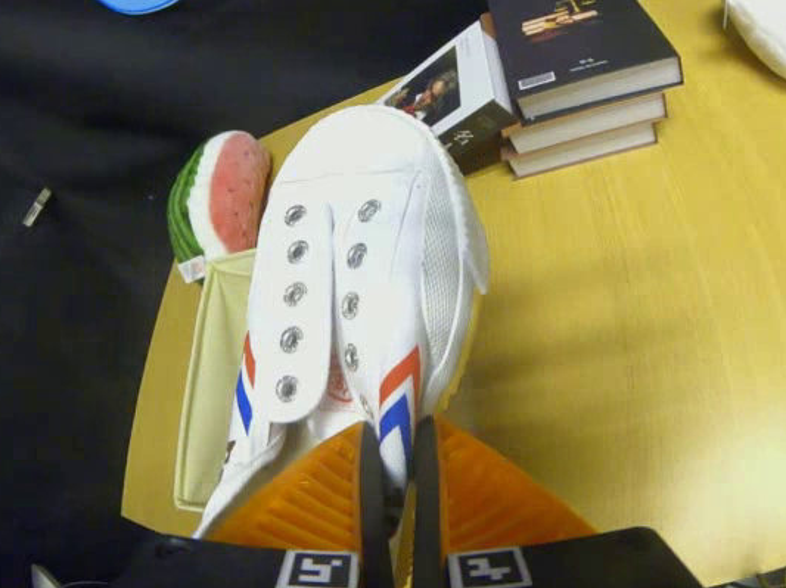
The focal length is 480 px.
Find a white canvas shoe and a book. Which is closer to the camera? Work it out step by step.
White canvas shoe: pixel (373, 246), depth ≈ 14.6 cm
Book: pixel (584, 44), depth ≈ 43.3 cm
Comparison: 14.6 < 43.3
Answer: white canvas shoe
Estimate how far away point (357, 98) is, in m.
0.86
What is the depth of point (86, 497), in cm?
76.1
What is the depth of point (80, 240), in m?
1.08
